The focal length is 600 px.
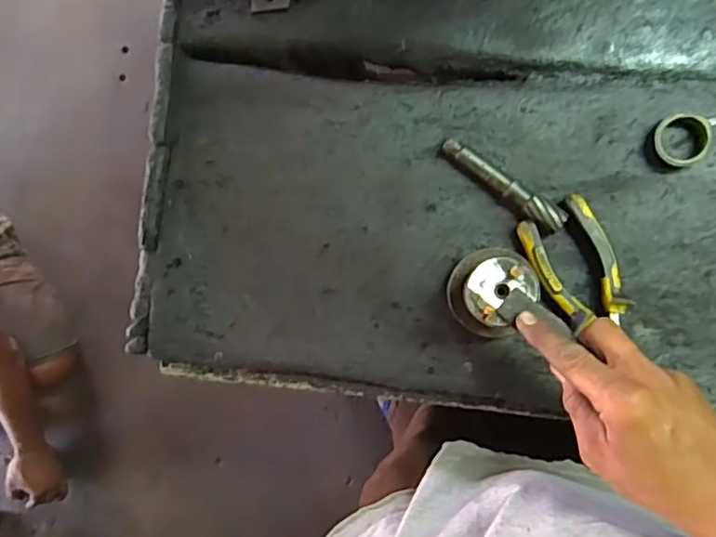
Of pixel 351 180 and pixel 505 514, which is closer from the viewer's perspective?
pixel 505 514

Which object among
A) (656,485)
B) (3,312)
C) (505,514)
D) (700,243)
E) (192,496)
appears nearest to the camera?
(656,485)

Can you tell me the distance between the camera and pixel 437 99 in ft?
1.708

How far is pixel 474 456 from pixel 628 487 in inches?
8.15

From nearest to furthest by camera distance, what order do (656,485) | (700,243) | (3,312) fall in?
(656,485) < (700,243) < (3,312)

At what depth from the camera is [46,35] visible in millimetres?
1486

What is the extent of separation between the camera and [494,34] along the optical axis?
0.510 metres

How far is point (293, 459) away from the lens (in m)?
1.358

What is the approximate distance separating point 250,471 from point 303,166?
105.2 centimetres

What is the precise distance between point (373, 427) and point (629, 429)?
100.9 cm

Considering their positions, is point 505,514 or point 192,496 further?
point 192,496

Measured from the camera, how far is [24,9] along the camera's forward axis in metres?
1.479

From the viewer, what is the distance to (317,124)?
1.732ft

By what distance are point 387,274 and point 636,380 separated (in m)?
0.225

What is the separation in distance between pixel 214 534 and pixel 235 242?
44.01 inches

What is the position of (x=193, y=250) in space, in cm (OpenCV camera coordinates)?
(-14.8, -1.6, 54.0)

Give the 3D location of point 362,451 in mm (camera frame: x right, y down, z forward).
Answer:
(9, 403, 1319)

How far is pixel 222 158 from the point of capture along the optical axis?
1.776 feet

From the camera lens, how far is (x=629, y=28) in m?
0.496

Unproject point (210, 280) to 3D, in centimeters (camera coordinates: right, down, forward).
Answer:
(-13.2, 1.0, 54.0)

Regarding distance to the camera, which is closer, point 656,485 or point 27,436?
point 656,485

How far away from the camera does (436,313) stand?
1.695 ft

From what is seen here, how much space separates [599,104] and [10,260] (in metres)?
1.304
